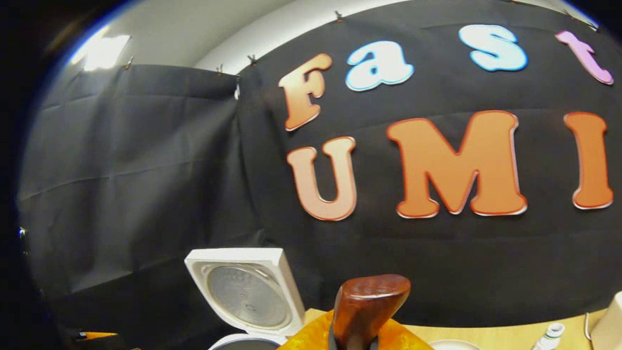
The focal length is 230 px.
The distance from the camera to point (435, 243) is 44.6 centimeters.
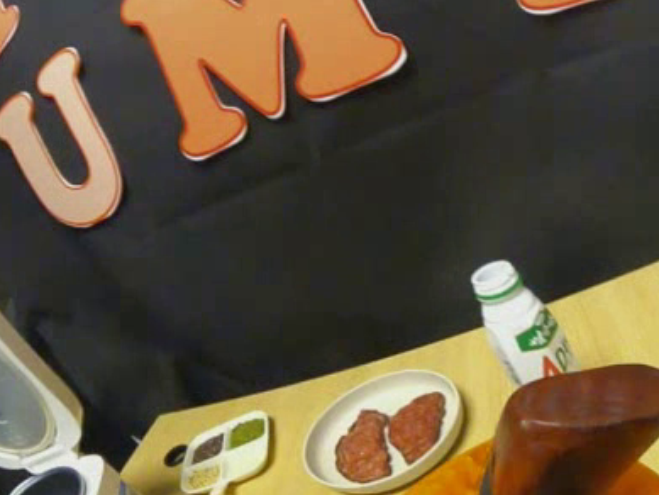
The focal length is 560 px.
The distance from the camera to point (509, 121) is 62.8 centimeters.
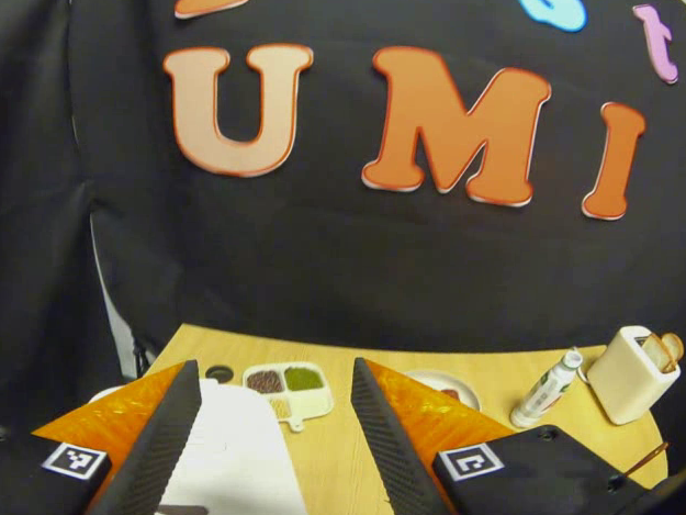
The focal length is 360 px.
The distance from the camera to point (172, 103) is 65.0 centimeters.
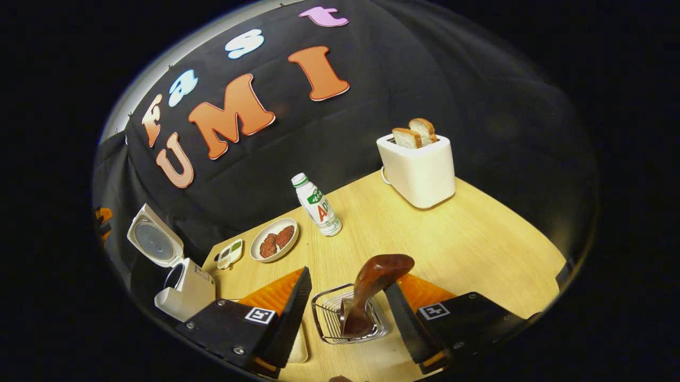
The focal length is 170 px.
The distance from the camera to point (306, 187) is 27.6 centimeters.
